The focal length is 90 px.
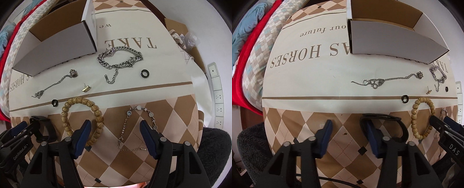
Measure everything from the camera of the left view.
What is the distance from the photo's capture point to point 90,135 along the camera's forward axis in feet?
0.420

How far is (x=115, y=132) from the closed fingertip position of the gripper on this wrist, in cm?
1.4

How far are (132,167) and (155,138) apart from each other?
0.301 ft

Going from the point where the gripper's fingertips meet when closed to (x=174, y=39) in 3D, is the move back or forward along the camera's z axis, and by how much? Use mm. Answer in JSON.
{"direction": "forward", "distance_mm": 239}

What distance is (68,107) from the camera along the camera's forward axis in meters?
0.133

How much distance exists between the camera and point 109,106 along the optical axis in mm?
131

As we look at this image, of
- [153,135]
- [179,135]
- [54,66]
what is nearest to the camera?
[153,135]

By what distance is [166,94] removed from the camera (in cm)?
12.8

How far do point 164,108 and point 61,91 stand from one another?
0.173 meters

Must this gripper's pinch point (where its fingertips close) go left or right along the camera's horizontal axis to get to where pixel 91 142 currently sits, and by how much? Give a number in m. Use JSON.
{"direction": "left", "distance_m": 0.039}

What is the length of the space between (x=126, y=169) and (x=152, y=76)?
0.165m

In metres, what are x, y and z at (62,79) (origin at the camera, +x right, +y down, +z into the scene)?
(-0.096, -0.034, 0.138)

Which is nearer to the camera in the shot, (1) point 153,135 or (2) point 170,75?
(1) point 153,135

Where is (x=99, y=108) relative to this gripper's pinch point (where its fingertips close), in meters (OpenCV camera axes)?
(-0.025, -0.021, 0.002)

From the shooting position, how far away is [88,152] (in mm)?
126

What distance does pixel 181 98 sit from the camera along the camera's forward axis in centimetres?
12.6

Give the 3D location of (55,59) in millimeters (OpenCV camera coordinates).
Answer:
(-111, -71, 127)

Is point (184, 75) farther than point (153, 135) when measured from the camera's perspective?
Yes

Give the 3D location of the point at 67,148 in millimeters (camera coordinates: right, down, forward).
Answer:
(-42, 45, 62)

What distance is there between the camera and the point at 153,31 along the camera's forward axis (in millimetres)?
140

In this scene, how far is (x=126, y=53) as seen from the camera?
0.448 ft

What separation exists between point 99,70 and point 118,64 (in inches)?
1.26

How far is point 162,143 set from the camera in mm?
68

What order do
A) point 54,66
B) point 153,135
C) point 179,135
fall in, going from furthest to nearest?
point 54,66 → point 179,135 → point 153,135

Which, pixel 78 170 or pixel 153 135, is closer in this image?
pixel 153 135

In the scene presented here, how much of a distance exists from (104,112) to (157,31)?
0.197m

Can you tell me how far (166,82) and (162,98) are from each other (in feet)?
0.092
